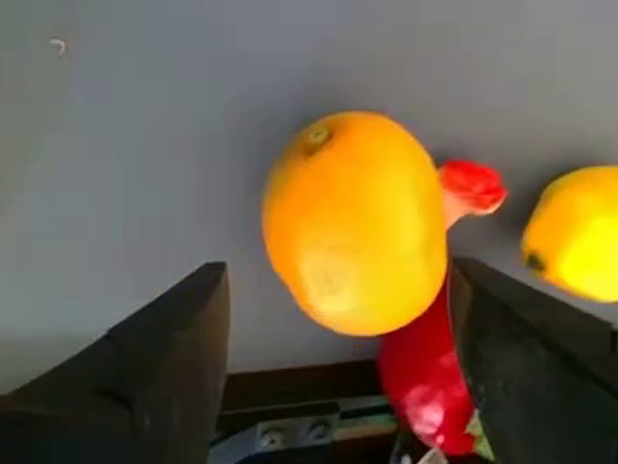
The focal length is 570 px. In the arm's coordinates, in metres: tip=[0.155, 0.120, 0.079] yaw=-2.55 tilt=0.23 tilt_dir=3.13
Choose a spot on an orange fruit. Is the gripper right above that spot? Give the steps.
Orange fruit: at (354, 198)
Going straight down, the gripper lands at: (258, 125)
Error right in the picture: about 0.020 m
Error up in the picture: about -0.006 m
Picture right, in the arm's axes = (cos(yaw), sin(yaw)) = (cos(-2.55), sin(-2.55)) = (-0.830, -0.558)
Picture up, in the arm's axes = (-sin(yaw), cos(yaw)) = (0.558, -0.830)
Move = error right * picture right + error up * picture up = 0.020 * (-0.830, -0.558) + (-0.006) * (0.558, -0.830) = (-0.020, -0.006) m
Goal = tip + move = (0.155, 0.120) + (-0.020, -0.006) = (0.135, 0.114) m
Distance to move = sqrt((-0.020)^2 + (-0.006)^2) = 0.021 m
Lined up (within 0.02 m)? 0.021 >= 0.02, so no
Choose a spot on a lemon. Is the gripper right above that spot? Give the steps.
Lemon: at (615, 231)
Going straight down, the gripper lands at: (258, 125)
Error right in the picture: about 0.118 m
Error up in the picture: about -0.034 m
Picture right, in the arm's axes = (cos(yaw), sin(yaw)) = (cos(-2.55), sin(-2.55)) = (-0.830, -0.558)
Picture up, in the arm's axes = (-sin(yaw), cos(yaw)) = (0.558, -0.830)
Move = error right * picture right + error up * picture up = 0.118 * (-0.830, -0.558) + (-0.034) * (0.558, -0.830) = (-0.117, -0.038) m
Goal = tip + move = (0.155, 0.120) + (-0.117, -0.038) = (0.038, 0.082) m
Distance to move = sqrt((-0.117)^2 + (-0.038)^2) = 0.123 m
Lined up (within 0.02 m)? 0.123 >= 0.02, so no
